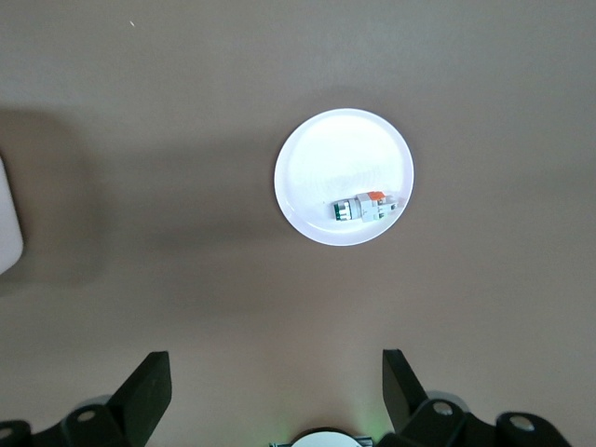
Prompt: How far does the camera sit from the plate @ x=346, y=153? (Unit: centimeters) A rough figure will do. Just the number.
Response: 48

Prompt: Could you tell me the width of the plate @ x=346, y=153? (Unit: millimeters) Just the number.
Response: 185

